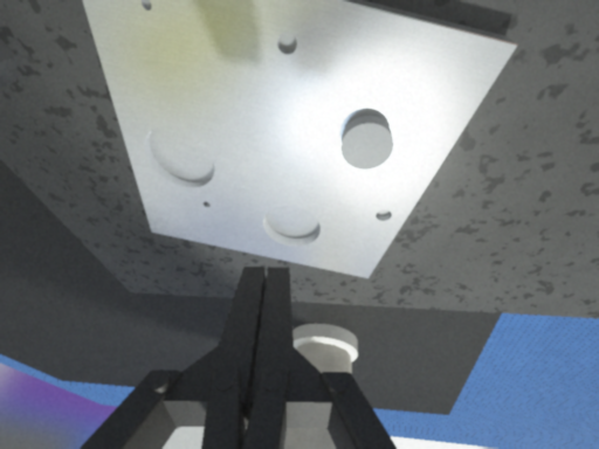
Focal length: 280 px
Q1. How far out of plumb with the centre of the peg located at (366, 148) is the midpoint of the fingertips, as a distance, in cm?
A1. 3.9 centimetres

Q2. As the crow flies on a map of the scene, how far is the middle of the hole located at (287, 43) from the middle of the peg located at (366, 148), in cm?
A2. 6.3 centimetres

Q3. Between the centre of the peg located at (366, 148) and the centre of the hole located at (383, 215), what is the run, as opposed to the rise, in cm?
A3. 6.0 centimetres

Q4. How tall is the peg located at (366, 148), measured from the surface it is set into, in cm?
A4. 0.9 centimetres

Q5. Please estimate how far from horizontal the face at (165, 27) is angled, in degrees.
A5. 0 degrees

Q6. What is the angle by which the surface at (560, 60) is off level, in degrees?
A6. 0 degrees

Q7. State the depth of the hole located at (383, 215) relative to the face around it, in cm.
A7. 0.5 centimetres

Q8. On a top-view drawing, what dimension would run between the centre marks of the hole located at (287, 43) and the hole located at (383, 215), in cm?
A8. 12.1 centimetres

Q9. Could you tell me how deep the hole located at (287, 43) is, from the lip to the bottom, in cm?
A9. 0.5 centimetres

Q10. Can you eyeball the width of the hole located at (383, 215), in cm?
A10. 1.1 centimetres

